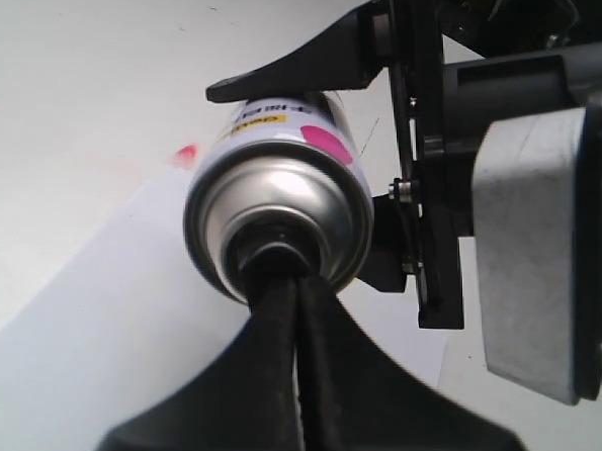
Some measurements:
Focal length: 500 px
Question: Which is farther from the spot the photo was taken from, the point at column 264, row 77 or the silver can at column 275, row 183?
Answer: The point at column 264, row 77

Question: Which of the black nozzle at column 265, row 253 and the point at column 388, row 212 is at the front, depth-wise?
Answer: The black nozzle at column 265, row 253

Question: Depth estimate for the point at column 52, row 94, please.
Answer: ~35.9 centimeters

